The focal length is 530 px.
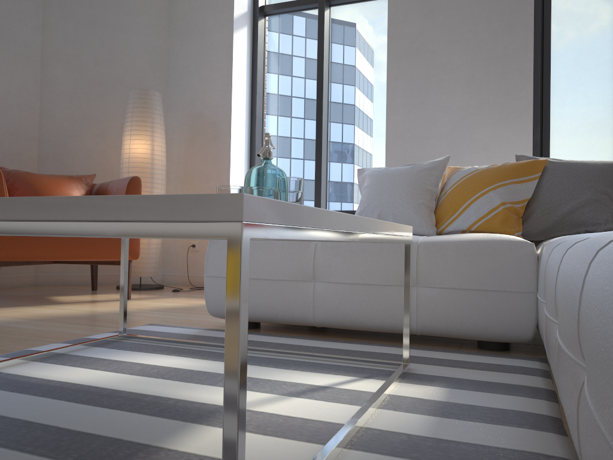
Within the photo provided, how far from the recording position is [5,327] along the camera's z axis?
7.48 ft

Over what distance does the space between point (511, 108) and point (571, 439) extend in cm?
295

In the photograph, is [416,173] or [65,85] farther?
[65,85]

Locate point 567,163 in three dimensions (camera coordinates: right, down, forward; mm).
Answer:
(1237, -317, 2519)

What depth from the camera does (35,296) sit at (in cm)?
346

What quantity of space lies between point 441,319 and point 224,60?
10.7ft

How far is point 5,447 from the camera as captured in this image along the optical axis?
3.11 feet

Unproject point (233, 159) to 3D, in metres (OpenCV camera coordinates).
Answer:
(-0.61, -0.59, 4.44)

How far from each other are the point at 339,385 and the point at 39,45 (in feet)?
13.3

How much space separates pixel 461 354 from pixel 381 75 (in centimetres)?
312

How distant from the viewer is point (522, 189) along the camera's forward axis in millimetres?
2477

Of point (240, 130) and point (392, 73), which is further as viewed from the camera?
point (240, 130)

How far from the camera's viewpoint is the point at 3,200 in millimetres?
747

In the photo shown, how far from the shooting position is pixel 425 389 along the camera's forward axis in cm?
139

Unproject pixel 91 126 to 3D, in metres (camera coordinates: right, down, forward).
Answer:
(-1.78, -0.86, 4.39)

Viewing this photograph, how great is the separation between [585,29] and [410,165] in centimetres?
210

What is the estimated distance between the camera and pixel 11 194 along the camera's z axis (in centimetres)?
334

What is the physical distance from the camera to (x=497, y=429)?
1.09m

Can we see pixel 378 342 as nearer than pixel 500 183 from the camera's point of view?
Yes

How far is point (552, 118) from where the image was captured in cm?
394

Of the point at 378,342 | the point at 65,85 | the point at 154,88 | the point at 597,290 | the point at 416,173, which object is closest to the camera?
the point at 597,290

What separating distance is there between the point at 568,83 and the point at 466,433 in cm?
359

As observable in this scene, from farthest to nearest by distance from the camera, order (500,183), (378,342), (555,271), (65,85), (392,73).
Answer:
(65,85)
(392,73)
(500,183)
(378,342)
(555,271)
